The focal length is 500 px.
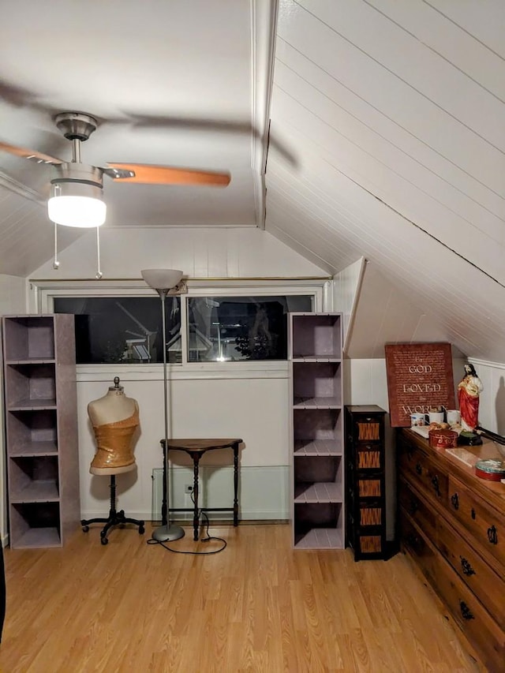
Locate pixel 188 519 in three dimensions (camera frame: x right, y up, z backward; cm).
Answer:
(-52, -147, -397)

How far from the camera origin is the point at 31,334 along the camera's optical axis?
3932 millimetres

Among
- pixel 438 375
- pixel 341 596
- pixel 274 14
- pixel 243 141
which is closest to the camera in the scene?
pixel 274 14

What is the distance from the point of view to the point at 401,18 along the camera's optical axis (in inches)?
38.6

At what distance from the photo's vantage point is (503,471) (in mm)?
2225

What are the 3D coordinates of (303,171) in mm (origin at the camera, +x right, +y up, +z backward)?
(218, 706, -2121)

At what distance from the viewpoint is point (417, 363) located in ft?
11.6

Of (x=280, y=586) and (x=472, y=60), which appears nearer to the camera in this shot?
(x=472, y=60)

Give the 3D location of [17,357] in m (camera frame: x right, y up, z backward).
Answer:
(-1.75, -0.15, -3.70)

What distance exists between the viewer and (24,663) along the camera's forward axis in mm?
2355

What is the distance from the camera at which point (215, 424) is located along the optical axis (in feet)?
13.2

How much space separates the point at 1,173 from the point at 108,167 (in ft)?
2.85

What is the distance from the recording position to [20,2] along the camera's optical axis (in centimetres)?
120

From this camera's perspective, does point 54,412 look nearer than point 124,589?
No

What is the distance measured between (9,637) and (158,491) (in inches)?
60.1

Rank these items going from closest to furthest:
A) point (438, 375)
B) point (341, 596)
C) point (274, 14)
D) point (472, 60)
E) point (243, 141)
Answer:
point (472, 60) < point (274, 14) < point (243, 141) < point (341, 596) < point (438, 375)

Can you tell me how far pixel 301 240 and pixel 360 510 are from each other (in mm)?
1896

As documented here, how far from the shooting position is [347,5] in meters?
1.01

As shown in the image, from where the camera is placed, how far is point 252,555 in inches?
135

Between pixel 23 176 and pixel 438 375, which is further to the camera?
pixel 438 375

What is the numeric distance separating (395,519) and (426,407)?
2.87 ft

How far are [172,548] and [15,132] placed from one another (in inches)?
111

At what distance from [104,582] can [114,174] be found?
250 centimetres
